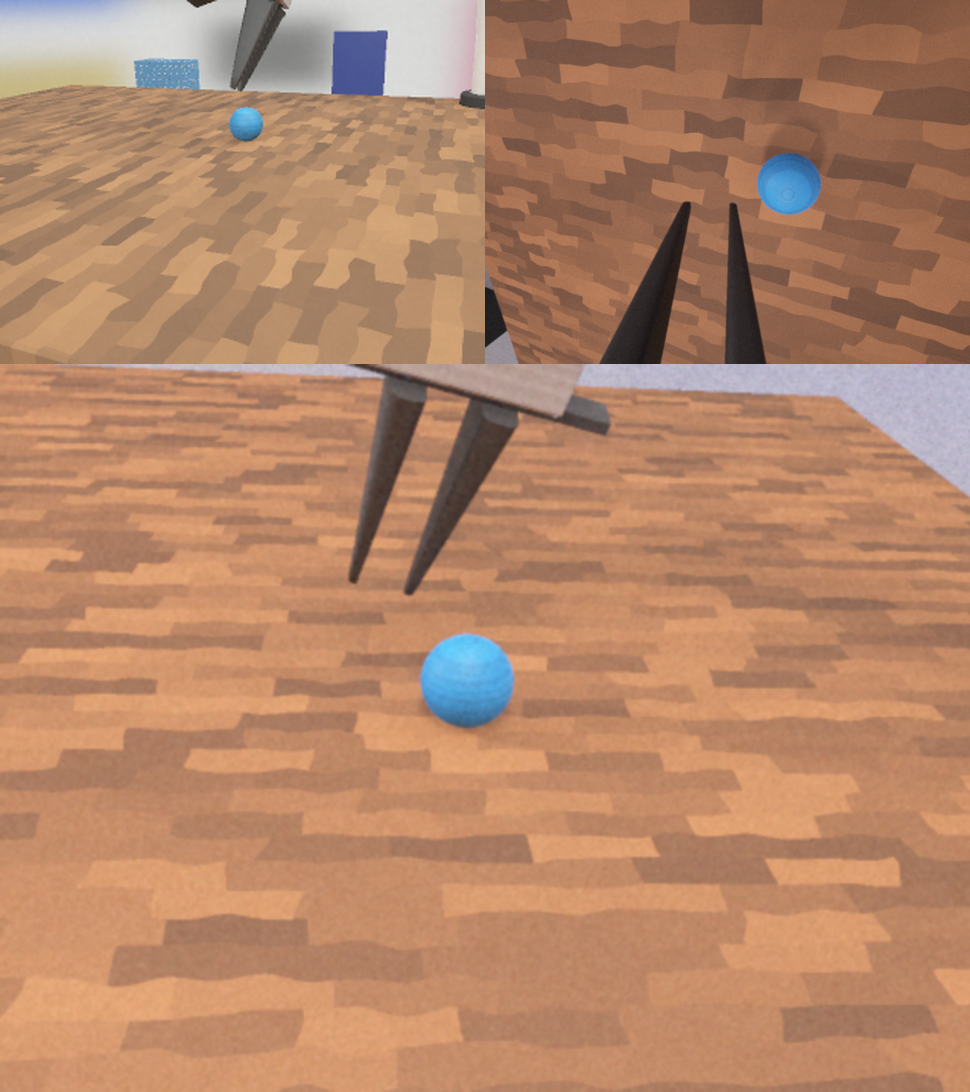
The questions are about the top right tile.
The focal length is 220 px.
Give me the direct distance from the ball near (x=789, y=183) to the surface at (x=598, y=179). A rough figure will do. Reply in plain English.
Answer:
Going straight from the ball near (x=789, y=183) to the surface at (x=598, y=179) covers 194 millimetres.
How far back from the lens is the ball near (x=789, y=183)? A rough figure will do. Reply in plain English.
Answer:
The distance between the lens and the ball near (x=789, y=183) is 130 millimetres.
The surface at (x=512, y=168) vs the surface at (x=663, y=189), which is nearer the lens? Reply in plain English.
Answer:
The nearer to the camera, of the surface at (x=512, y=168) and the surface at (x=663, y=189), is the surface at (x=663, y=189).
distance from the surface at (x=941, y=5) to the surface at (x=876, y=280)? A rough figure will do. Reply in plain English.
Answer:
The surface at (x=876, y=280) lies at a distance from the surface at (x=941, y=5) of about 188 millimetres.
